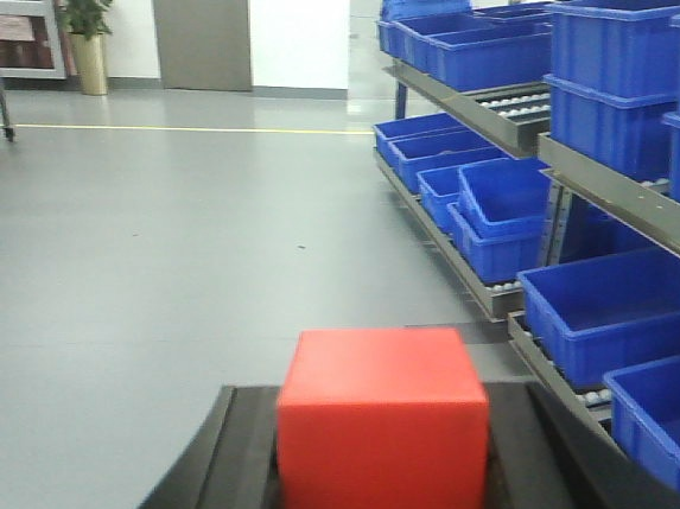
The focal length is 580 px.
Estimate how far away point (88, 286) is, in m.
2.153
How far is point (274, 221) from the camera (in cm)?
281.3
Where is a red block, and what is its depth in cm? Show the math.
Pixel: (383, 408)
Edge pixels: (278, 449), (485, 449)
Span in pixels = 485 - 278 = 207 px
Actual span ≈ 3.3 cm
Depth = focal length · actual span / span in pixels = 580 · 3.3 / 207 = 9.2 cm
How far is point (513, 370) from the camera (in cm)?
180.3
